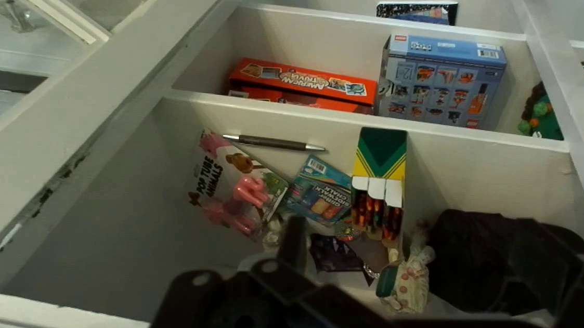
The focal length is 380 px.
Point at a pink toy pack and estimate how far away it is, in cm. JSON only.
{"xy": [236, 190], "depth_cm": 52.9}
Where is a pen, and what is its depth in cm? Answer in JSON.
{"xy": [267, 142], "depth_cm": 50.0}
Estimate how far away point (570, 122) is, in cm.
45.6
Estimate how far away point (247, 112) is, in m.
0.479
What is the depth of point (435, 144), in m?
0.471
